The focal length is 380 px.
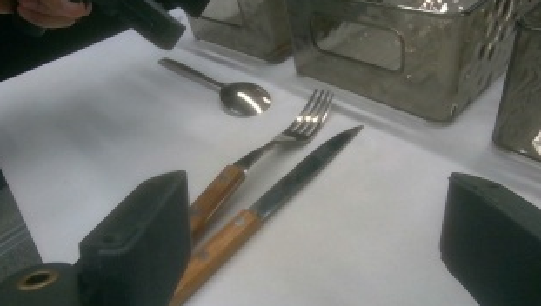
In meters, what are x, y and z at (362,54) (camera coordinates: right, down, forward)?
(0.066, -0.070, 0.270)

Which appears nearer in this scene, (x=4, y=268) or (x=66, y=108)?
(x=66, y=108)

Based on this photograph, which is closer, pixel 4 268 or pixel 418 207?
pixel 418 207

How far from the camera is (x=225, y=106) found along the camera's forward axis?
1.077 feet

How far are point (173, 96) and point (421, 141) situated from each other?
0.742 ft

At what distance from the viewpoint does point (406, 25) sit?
229 mm

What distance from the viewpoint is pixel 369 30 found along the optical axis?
25.3cm

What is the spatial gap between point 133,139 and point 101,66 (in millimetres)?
178

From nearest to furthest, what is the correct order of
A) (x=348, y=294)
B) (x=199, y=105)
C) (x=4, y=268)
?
(x=348, y=294), (x=199, y=105), (x=4, y=268)

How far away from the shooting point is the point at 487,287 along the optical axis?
79 millimetres

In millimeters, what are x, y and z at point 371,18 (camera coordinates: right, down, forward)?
(65, -87, 245)

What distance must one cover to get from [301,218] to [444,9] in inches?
11.69

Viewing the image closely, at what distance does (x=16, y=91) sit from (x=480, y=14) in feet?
1.512

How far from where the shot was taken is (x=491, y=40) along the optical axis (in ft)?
0.792

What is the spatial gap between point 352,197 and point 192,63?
25.8 centimetres

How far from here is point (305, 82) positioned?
0.333m

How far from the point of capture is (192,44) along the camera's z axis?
44.9 cm

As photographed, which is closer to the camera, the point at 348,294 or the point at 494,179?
the point at 348,294

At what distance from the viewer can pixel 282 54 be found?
0.369 m

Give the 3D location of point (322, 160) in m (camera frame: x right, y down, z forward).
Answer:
(0.034, 0.005, 0.247)

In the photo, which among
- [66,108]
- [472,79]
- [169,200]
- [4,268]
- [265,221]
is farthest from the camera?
[4,268]

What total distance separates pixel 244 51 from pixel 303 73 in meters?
0.086

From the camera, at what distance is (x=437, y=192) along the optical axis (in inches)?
8.36
